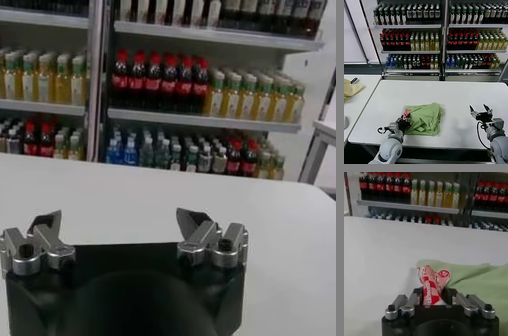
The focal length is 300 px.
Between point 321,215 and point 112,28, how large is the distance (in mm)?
1031

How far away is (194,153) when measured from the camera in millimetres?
1423

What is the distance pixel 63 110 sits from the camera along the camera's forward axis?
1276mm

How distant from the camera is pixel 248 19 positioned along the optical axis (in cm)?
130.7

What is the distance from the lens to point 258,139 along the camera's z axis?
64.39 inches

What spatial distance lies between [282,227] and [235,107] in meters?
1.012

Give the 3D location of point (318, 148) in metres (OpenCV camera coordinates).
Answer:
(0.588, -0.078, 1.275)

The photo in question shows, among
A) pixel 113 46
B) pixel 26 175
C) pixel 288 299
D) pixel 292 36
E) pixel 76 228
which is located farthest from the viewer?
pixel 292 36

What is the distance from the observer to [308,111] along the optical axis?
56.36 inches

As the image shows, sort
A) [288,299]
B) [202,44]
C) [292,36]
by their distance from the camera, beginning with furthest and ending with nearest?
[202,44] → [292,36] → [288,299]

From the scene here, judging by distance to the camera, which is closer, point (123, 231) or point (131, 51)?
point (123, 231)

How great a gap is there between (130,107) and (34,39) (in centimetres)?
64.6

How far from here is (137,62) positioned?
1.289 m

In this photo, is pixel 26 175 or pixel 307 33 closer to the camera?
pixel 26 175

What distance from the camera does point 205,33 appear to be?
1265mm

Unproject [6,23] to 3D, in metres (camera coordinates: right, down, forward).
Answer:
(-0.798, -0.716, 1.374)

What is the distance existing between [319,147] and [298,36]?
0.494m

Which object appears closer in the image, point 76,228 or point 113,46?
point 76,228

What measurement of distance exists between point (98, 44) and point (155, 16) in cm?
30.1

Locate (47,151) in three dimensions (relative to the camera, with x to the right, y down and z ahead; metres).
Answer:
(-0.563, -0.075, 1.339)

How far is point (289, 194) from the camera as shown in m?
0.554

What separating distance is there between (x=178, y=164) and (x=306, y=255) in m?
1.055

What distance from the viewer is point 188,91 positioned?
1.341 meters
